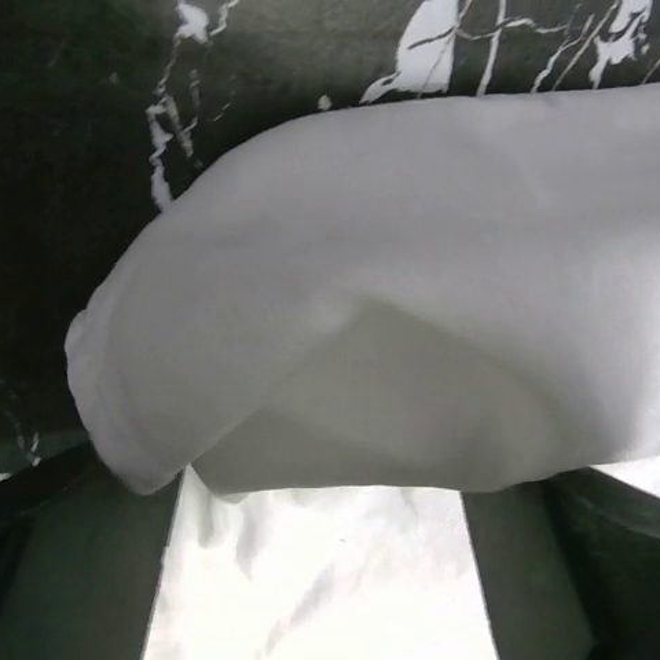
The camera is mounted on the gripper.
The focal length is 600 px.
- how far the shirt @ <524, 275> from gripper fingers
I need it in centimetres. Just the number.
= 6.3
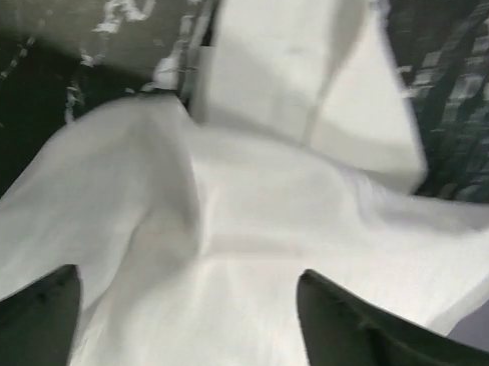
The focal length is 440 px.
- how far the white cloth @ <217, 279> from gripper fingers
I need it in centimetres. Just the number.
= 14.8
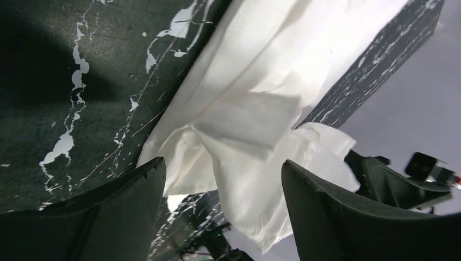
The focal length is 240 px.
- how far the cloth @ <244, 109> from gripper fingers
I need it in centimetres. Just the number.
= 4.4
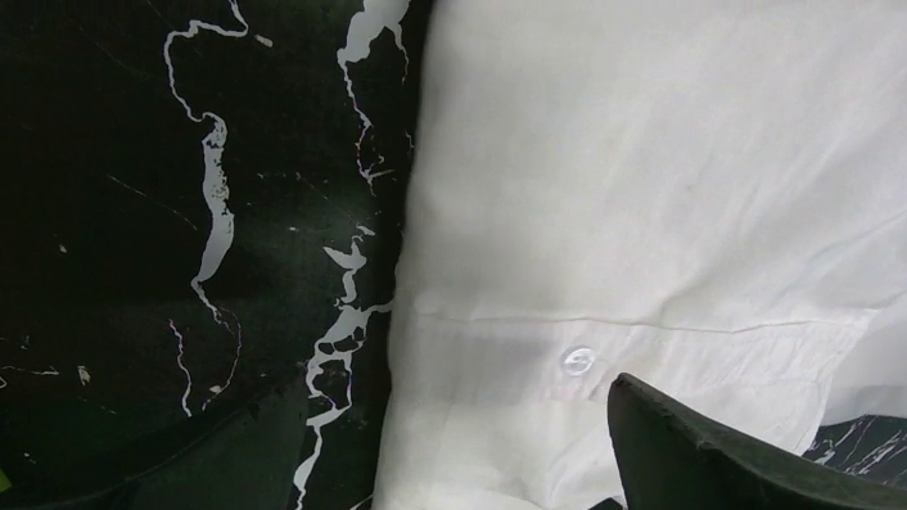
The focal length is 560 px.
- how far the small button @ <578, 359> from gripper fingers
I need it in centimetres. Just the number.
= 6.5
